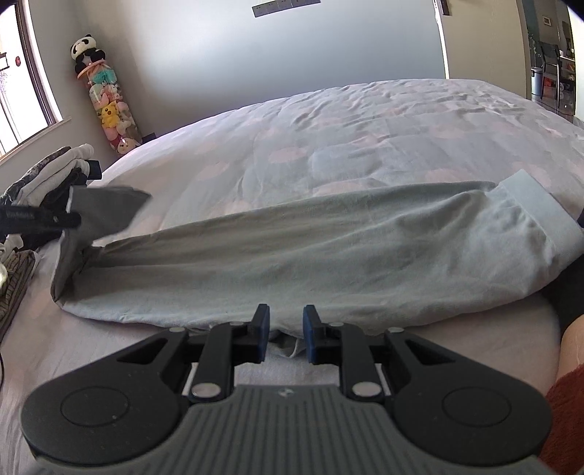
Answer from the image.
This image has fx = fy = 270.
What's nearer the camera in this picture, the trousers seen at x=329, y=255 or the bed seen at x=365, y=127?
the trousers
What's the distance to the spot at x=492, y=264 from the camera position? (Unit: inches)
7.3in
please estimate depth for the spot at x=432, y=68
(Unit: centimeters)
133.0cm
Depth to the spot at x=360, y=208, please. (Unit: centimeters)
29.9cm
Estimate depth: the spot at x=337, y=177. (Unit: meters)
0.368m
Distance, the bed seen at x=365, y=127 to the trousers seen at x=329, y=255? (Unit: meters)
0.360m
